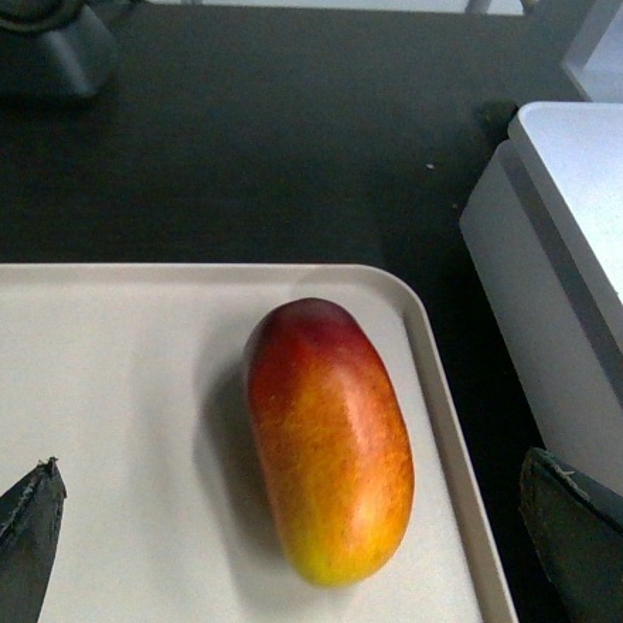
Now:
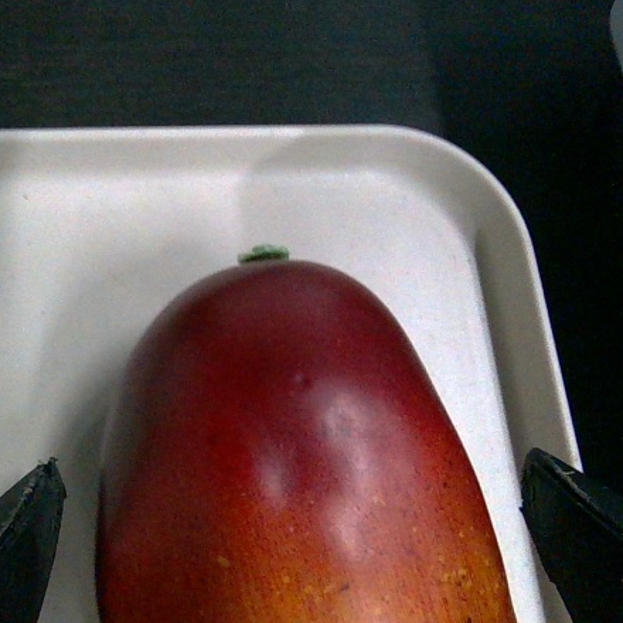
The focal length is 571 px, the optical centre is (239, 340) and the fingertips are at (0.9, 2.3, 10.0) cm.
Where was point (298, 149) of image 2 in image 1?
[316, 274]
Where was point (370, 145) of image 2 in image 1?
[351, 273]
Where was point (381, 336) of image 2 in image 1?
[354, 326]
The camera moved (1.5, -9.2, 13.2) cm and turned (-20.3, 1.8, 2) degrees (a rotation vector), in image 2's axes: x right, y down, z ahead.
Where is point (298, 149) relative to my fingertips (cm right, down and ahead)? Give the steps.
Match in image 1: (316, 274)
Lens distortion: small
With the camera's turn undone = (316, 274) rotated by (20.3, -1.8, -2) degrees = (299, 48)
Parallax in y = 48 - 149 = -101 px
Pixels from centre = 48 - 340 = -292 px
Depth = (focal length · move down - pixels from centre · move ahead) / parallax = (571 · (-9.2) - (-292) · 13.2) / (-101) = (-5253.2 - (-3854.4)) / (-101) = -1398.8 / (-101) = 13.8 cm
Right of the camera = (x - centre x) · depth / focal length = (298 - 239) · 13.8 / 571 = 1.4 cm
Down from the camera = (y - centre y) · depth / focal length = (149 - 340) · 13.8 / 571 = -4.6 cm
From the fingertips = (right, down, depth) - fingertips = (1.4, -4.6, 13.8) - (0.9, 2.3, 10.0) = (0.5, -6.9, 3.8) cm
Between the fingers? no
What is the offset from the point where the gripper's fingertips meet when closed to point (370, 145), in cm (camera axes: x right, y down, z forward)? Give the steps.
Match in image 1: (351, 273)
Lens distortion: small
With the camera's turn undone = (351, 273) rotated by (20.3, -1.8, -2) degrees = (338, 46)
Parallax in y = 46 - 145 = -99 px
Pixels from centre = 46 - 340 = -294 px
Depth = (focal length · move down - pixels from centre · move ahead) / parallax = (571 · (-9.2) - (-294) · 13.2) / (-99) = (-5253.2 - (-3880.8)) / (-99) = -1372.4 / (-99) = 13.9 cm
Right of the camera = (x - centre x) · depth / focal length = (370 - 239) · 13.9 / 571 = 3.2 cm
Down from the camera = (y - centre y) · depth / focal length = (145 - 340) · 13.9 / 571 = -4.7 cm
From the fingertips = (right, down, depth) - fingertips = (3.2, -4.7, 13.9) - (0.9, 2.3, 10.0) = (2.3, -7.0, 3.9) cm
Between the fingers? no
